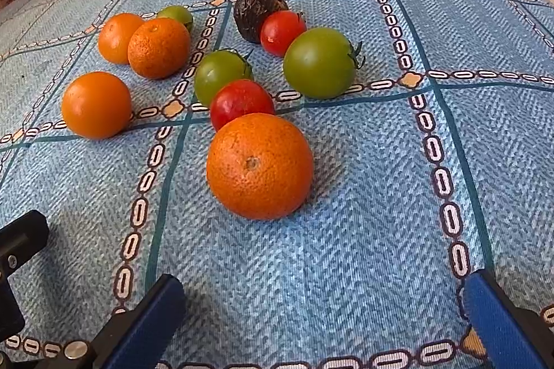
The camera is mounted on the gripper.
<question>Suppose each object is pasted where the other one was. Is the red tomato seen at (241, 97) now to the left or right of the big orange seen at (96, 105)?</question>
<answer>left</answer>
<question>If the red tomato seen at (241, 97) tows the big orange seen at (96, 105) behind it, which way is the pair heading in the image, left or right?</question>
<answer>right</answer>
